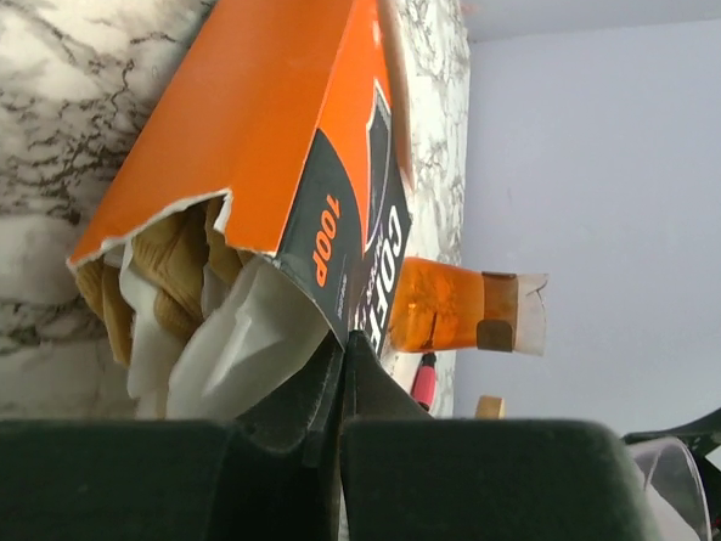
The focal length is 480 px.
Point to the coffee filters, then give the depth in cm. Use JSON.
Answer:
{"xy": [226, 347], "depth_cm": 10.9}

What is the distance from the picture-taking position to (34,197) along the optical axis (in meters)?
0.121

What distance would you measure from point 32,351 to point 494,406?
0.667ft

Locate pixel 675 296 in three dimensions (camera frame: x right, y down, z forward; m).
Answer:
(0.485, 0.039, 0.717)

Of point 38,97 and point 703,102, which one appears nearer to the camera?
point 38,97

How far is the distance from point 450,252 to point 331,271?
0.596 meters

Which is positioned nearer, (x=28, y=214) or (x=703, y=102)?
(x=28, y=214)

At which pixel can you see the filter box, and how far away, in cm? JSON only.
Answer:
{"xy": [281, 116], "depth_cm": 12.1}

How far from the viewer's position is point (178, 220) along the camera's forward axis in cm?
11.9

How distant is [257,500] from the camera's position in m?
0.044

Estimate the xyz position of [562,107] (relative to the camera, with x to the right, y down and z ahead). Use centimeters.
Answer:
(32.9, -26.5, 76.9)

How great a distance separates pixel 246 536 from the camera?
42mm

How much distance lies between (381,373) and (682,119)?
0.816 m

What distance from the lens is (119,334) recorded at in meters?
0.119

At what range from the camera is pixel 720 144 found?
694mm

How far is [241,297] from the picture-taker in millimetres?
111

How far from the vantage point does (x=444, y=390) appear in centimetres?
72.2

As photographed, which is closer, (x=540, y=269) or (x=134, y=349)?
(x=134, y=349)

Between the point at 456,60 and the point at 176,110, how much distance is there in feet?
2.039
